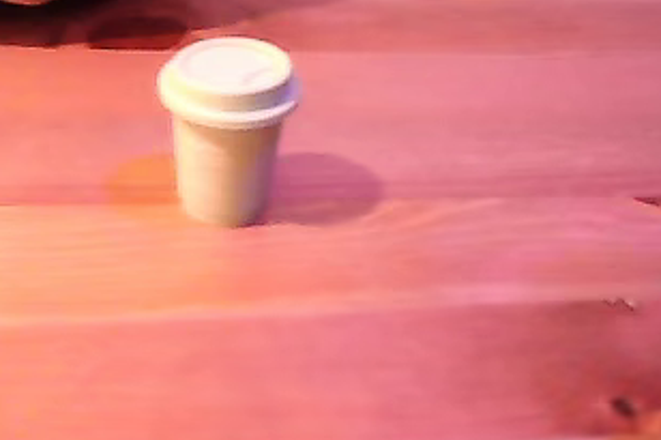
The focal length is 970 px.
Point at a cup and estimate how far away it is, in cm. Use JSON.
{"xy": [228, 91], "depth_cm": 24.0}
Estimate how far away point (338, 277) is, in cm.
25.7
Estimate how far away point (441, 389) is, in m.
0.228
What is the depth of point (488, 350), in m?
0.240
